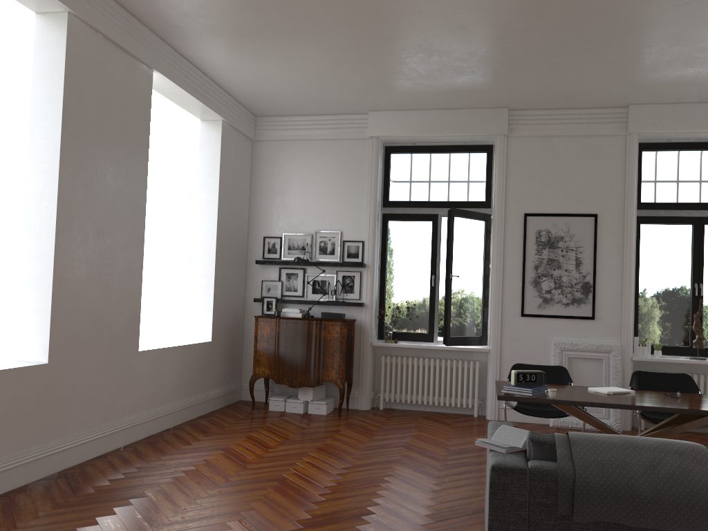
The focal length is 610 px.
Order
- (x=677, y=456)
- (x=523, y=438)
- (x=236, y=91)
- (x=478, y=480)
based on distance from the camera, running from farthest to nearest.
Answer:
(x=236, y=91), (x=478, y=480), (x=523, y=438), (x=677, y=456)

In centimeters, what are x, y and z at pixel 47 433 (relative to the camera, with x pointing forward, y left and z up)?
(477, 239, -120)

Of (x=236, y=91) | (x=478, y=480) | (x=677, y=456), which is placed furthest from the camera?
(x=236, y=91)

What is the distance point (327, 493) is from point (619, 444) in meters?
2.26

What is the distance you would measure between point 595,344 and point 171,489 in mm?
5329

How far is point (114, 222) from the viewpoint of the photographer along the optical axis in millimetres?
5539

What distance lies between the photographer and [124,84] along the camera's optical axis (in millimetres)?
5616

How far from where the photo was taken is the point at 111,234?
217 inches

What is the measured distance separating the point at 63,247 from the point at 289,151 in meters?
4.22

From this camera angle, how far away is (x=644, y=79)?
263 inches

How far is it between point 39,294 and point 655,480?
4.42 m

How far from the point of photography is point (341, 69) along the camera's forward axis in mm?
6760

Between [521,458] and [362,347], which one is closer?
[521,458]

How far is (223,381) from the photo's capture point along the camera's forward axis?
799 centimetres

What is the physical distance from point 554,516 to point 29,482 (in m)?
3.75

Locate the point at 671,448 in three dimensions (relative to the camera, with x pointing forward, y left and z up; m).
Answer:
(3.15, -1.63, -0.87)

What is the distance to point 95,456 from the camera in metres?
5.35

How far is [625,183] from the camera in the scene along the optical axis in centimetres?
762

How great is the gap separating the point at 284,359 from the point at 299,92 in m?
3.33

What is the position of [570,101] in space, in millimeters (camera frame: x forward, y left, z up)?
(7520, -2659, 2170)

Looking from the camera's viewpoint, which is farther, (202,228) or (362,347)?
(362,347)

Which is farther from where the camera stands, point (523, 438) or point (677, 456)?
point (523, 438)

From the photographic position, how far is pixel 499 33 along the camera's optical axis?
18.7 ft
